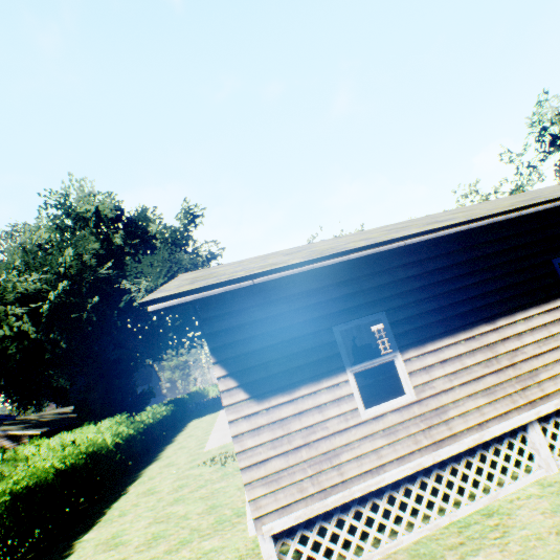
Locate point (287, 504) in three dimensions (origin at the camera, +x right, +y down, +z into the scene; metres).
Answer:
(0.12, 3.39, 4.99)

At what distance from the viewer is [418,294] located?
6164mm

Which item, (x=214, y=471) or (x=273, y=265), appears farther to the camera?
(x=214, y=471)

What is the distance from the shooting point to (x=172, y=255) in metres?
31.7

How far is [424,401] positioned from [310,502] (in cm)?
250

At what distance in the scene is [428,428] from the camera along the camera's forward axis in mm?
5531

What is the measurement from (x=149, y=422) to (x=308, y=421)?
22514 millimetres

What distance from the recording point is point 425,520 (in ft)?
18.0

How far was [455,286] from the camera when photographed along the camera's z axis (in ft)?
20.7

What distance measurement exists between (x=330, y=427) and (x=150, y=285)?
3229 centimetres

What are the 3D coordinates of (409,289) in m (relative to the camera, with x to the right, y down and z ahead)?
(2.45, 0.19, 6.17)

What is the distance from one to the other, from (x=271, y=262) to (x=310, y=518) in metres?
4.20

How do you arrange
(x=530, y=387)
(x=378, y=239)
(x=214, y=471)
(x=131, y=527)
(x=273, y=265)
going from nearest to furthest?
(x=273, y=265) → (x=378, y=239) → (x=530, y=387) → (x=131, y=527) → (x=214, y=471)

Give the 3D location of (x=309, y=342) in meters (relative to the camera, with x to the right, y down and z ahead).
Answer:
(0.51, 1.08, 5.67)

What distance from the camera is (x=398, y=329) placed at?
5.93 m

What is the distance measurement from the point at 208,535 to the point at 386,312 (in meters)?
6.60

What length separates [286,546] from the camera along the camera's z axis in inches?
241

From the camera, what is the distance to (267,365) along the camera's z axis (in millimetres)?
5493

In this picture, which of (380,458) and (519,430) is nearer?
(380,458)

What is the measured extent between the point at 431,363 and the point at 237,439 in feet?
11.7

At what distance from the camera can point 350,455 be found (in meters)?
5.27

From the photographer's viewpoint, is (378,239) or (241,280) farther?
(378,239)

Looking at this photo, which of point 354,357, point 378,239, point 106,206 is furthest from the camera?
point 106,206
